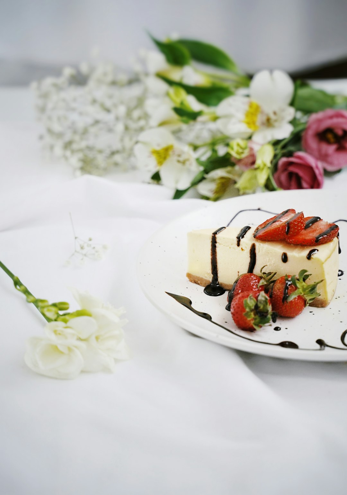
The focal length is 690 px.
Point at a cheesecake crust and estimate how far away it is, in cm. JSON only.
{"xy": [228, 286], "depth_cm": 52.0}
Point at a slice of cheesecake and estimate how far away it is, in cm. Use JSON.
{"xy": [255, 255], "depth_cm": 50.6}
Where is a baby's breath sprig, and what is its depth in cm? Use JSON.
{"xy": [85, 249], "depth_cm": 60.5}
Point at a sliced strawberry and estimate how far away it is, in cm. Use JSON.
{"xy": [315, 232], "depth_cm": 49.4}
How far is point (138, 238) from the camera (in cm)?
61.9
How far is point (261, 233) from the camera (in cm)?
50.0
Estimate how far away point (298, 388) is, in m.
0.432
